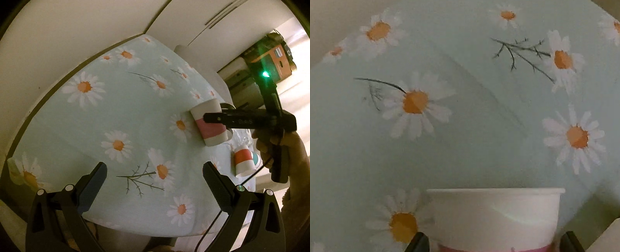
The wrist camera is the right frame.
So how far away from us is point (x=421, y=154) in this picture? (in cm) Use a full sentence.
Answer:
Measured from the camera, point (x=421, y=154) is 17.6 centimetres away.
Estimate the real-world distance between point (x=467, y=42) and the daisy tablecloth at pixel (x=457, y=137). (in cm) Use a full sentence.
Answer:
The straight-line distance between point (x=467, y=42) and the daisy tablecloth at pixel (x=457, y=137) is 9.5 centimetres.
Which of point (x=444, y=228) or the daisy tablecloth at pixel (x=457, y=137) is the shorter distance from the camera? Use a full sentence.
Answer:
Between point (x=444, y=228) and the daisy tablecloth at pixel (x=457, y=137), the one more in the foreground is point (x=444, y=228).
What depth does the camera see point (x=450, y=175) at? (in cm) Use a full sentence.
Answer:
The camera is separated from point (x=450, y=175) by 16.8 centimetres.
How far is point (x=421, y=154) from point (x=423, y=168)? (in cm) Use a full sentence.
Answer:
The straight-line distance between point (x=421, y=154) and point (x=423, y=168) is 1.1 centimetres.
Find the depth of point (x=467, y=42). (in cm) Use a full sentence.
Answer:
The z-distance from the camera to point (x=467, y=42) is 21.4 centimetres.
